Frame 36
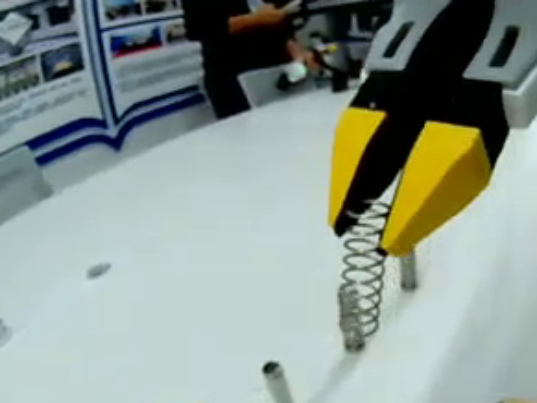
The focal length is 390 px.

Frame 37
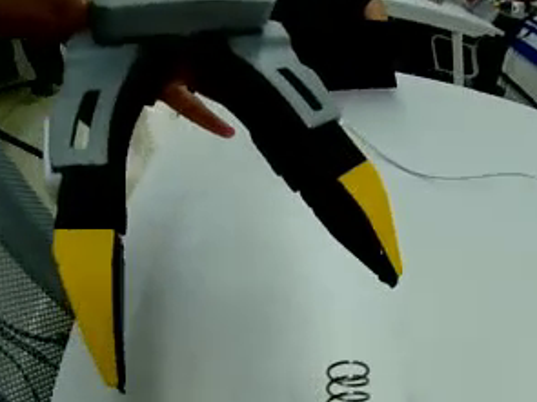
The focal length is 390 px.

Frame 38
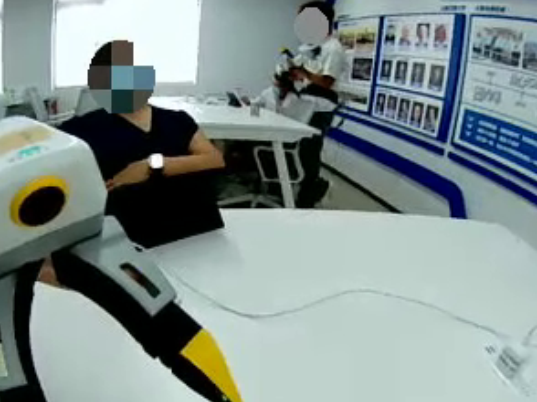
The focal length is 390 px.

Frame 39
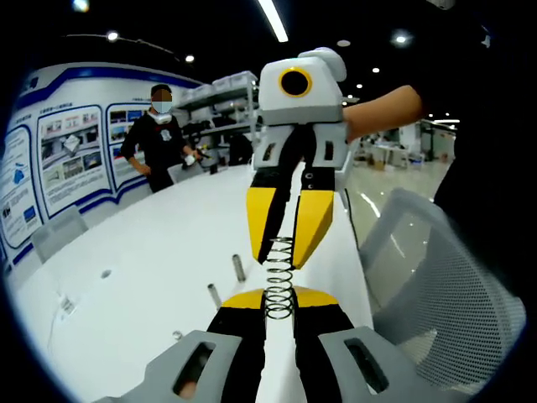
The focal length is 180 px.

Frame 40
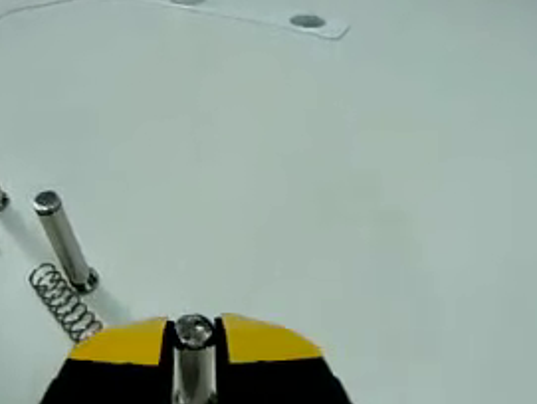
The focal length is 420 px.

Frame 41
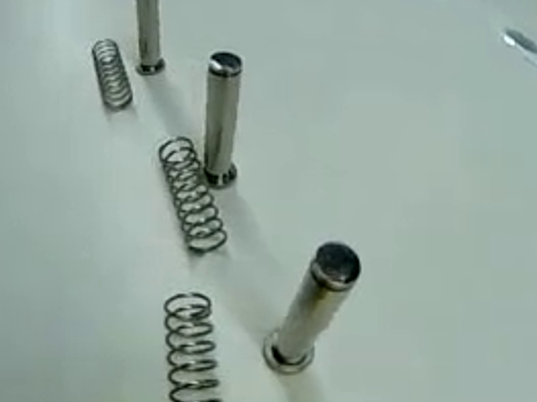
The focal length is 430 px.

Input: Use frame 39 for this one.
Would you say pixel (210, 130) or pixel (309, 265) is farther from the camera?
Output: pixel (210, 130)
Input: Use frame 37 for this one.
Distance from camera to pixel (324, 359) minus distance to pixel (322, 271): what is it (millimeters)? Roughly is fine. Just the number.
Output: -58
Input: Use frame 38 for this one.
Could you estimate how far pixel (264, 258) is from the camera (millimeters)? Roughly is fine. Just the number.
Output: 598
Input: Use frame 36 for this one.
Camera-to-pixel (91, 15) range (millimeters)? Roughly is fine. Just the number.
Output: 1948
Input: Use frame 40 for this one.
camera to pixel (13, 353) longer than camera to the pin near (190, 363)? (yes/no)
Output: Yes.
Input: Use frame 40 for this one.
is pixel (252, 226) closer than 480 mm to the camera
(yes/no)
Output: Yes.
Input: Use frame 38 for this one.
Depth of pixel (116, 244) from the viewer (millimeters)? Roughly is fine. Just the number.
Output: 200
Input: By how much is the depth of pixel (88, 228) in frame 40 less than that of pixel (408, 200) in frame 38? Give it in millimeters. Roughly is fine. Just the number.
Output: 3043
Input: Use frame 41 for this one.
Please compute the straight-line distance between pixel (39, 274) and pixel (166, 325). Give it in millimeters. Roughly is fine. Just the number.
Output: 52
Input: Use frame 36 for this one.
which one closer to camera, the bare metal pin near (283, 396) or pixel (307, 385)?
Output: bare metal pin near (283, 396)
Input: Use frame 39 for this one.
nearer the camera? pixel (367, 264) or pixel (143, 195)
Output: pixel (367, 264)
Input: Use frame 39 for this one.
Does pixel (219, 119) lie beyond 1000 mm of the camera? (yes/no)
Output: Yes.
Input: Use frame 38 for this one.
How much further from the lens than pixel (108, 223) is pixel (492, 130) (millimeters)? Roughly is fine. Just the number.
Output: 2103
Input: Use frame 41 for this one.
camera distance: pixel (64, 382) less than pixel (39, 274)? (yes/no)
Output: Yes.
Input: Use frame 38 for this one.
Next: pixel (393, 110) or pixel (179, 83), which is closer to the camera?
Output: pixel (393, 110)
